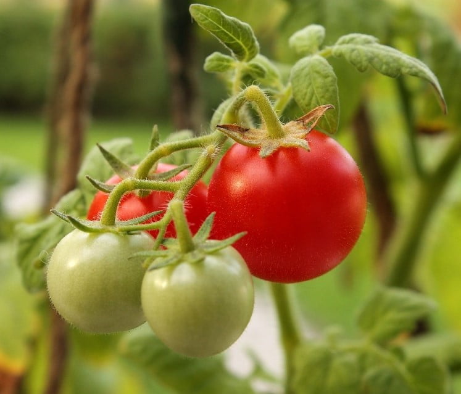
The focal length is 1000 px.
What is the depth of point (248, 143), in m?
0.229
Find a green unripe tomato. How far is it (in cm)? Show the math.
Position in the image: (199, 303)
Opposite edges: (149, 323), (252, 281)
Size in pixels = sqrt((252 - 149)^2 + (323 - 281)^2) = 111 px
Real size: about 2.3 cm
Depth = focal length * real size / size in pixels = 1000 * 2.3 / 111 = 20.7 cm
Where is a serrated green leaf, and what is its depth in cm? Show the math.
Position in the image: (384, 60)
Opposite edges: (337, 41), (440, 87)
Size in pixels = sqrt((440 - 337)^2 + (87 - 41)^2) = 113 px
Real size: about 2.8 cm
Depth = focal length * real size / size in pixels = 1000 * 2.8 / 113 = 24.8 cm
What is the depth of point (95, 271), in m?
0.214
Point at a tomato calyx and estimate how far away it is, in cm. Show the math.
Position in the image: (276, 142)
Opposite edges: (234, 140), (332, 106)
Size in pixels = sqrt((332 - 234)^2 + (140 - 106)^2) = 104 px
Real size: about 2.4 cm
Depth = focal length * real size / size in pixels = 1000 * 2.4 / 104 = 23.1 cm
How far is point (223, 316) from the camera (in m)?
0.208
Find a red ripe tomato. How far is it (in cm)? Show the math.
Position in the image: (289, 207)
Opposite edges: (208, 203), (365, 211)
Size in pixels = sqrt((365 - 208)^2 + (211 - 203)^2) = 157 px
Real size: about 3.6 cm
Depth = focal length * real size / size in pixels = 1000 * 3.6 / 157 = 22.9 cm
